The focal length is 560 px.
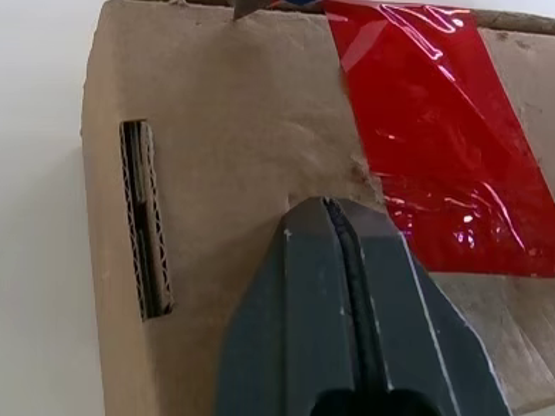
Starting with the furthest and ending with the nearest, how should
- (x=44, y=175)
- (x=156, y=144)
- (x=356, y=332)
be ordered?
(x=44, y=175) > (x=156, y=144) > (x=356, y=332)

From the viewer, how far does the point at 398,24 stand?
12.7 centimetres

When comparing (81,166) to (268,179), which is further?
(81,166)

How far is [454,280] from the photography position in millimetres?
107

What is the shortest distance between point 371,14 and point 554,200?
6.1cm

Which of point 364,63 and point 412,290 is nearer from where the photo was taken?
point 412,290

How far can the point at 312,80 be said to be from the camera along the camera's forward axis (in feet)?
0.375

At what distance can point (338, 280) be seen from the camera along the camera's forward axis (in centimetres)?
6.8

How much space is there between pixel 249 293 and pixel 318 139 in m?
0.046

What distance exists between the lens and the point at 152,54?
10.6 cm

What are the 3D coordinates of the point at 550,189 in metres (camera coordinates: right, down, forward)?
(0.064, -0.004, 0.129)

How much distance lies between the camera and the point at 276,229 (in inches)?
3.67

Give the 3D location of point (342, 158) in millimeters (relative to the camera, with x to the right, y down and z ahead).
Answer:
(13, -10, 110)

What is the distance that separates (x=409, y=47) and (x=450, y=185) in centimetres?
3.4

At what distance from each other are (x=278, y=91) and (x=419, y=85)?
3.3 cm

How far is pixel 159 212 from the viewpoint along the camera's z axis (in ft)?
0.309

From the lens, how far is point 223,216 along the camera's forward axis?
0.322 ft

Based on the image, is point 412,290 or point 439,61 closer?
point 412,290

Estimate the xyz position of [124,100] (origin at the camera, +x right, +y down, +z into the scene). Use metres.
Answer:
(-0.027, -0.020, 0.100)

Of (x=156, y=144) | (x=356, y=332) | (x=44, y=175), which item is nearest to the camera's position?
(x=356, y=332)

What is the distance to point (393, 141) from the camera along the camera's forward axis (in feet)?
0.376
